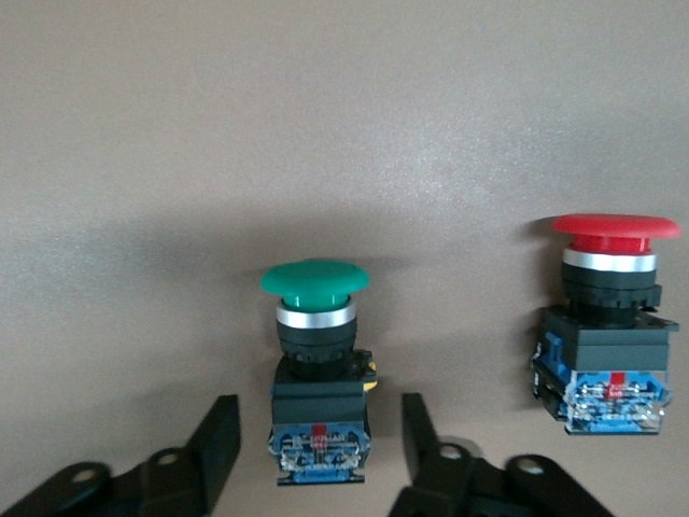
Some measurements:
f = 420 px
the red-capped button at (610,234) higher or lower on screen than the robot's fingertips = higher
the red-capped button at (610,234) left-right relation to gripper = right
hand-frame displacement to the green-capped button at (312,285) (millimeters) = left by 1 / up by 54 / back by 19
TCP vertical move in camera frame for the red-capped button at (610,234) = up
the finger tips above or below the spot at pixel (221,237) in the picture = below
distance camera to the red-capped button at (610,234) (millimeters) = 134
